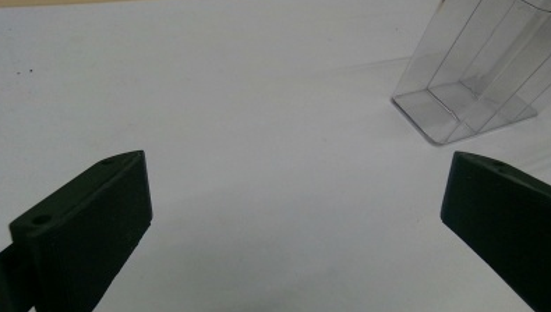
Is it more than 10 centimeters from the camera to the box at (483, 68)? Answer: yes
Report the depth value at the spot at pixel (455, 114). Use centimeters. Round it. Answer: The camera is 22 centimeters from the spot at pixel (455, 114).
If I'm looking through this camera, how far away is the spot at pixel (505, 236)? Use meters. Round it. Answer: Roughly 0.08 meters from the viewpoint.
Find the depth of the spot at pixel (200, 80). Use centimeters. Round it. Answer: The camera is 24 centimeters from the spot at pixel (200, 80).
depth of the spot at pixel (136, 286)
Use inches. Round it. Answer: Roughly 6 inches from the viewpoint.
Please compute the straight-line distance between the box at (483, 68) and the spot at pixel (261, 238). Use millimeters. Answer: Roughly 171 millimeters.
